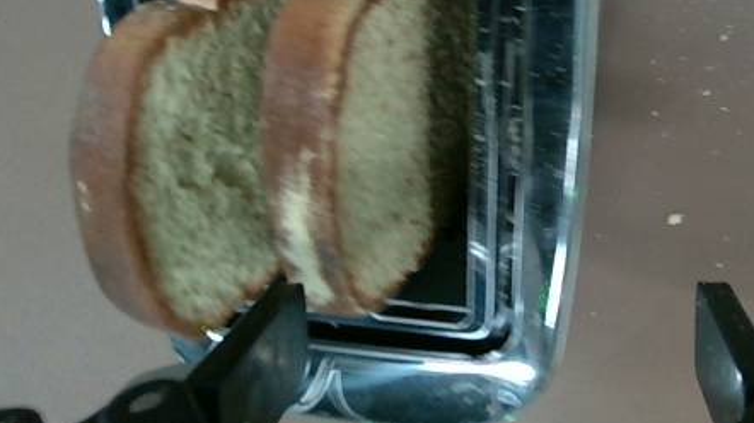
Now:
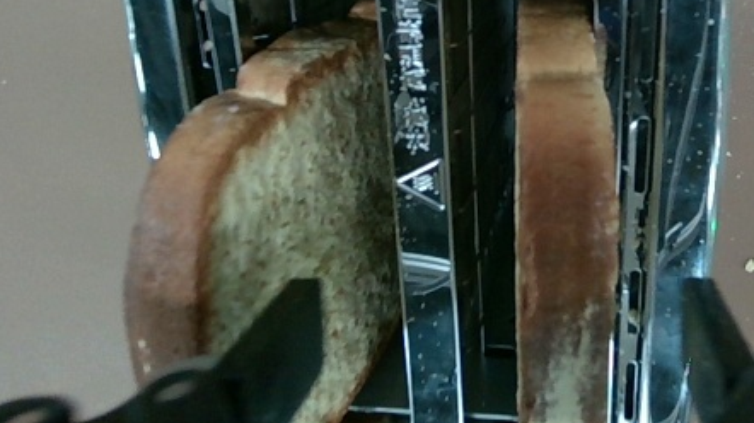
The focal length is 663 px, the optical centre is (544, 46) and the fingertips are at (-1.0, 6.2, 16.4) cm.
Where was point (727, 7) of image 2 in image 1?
out of view
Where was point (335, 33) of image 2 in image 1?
out of view
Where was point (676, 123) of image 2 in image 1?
[539, 43]
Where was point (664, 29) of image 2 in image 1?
out of view
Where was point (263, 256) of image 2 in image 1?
[189, 131]
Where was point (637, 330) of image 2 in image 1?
[515, 227]
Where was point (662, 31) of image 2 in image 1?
out of view
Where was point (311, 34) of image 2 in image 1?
out of view
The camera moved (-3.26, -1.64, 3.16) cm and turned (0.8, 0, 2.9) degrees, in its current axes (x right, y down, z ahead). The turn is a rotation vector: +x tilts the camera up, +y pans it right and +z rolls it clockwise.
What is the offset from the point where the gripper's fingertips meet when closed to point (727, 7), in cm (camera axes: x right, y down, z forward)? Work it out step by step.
In image 1: out of view, so can't triangulate
Depth: about 15.3 cm
Right of the camera = (x - centre x) * depth / focal length = (727 - 544) * 15.3 / 663 = 4.2 cm
Down from the camera = (y - centre y) * depth / focal length = (7 - 46) * 15.3 / 663 = -0.9 cm
From the fingertips = (right, down, depth) - fingertips = (4.2, -0.9, 15.3) - (-1.0, 6.2, 16.4) = (5.2, -7.1, -1.1) cm
Would the fingertips close on that exact spot? no
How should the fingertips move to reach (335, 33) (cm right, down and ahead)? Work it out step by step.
In image 1: out of view, so can't triangulate
Depth: about 18.3 cm
Right of the camera = (x - centre x) * depth / focal length = (335 - 544) * 18.3 / 663 = -5.8 cm
Down from the camera = (y - centre y) * depth / focal length = (33 - 46) * 18.3 / 663 = -0.4 cm
From the fingertips = (right, down, depth) - fingertips = (-5.8, -0.4, 18.3) - (-1.0, 6.2, 16.4) = (-4.8, -6.6, 1.9) cm
Would the fingertips close on that exact spot? no
